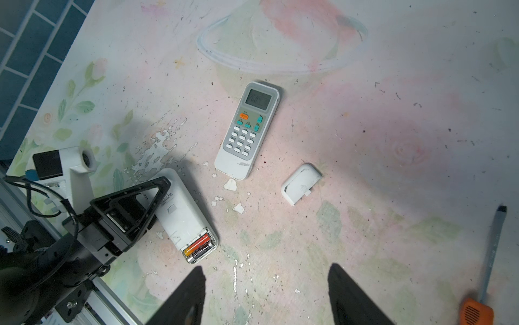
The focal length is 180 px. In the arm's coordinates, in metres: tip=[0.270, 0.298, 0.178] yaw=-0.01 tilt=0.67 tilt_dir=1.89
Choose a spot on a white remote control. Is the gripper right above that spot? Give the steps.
White remote control: pixel (238, 150)
Going straight down, the gripper lands at: (292, 229)
Gap right in the picture ≈ -0.072 m
Gap up in the picture ≈ 0.103 m
Picture right, in the arm's axes = (cos(yaw), sin(yaw)) = (cos(-0.01), sin(-0.01)) = (1.000, -0.010)
Picture up, in the arm's axes = (-sin(yaw), cos(yaw)) = (0.010, 1.000)
Move = gap right × picture right + gap up × picture up = -0.072 × (1.000, -0.010) + 0.103 × (0.010, 1.000) = (-0.071, 0.104) m
Goal = tip + move = (0.270, 0.298) + (-0.071, 0.104) = (0.199, 0.402) m
Length of the move = √((-0.071)² + 0.104²) = 0.126 m
Lined up (within 0.02 m)? 0.126 ≥ 0.02, so no
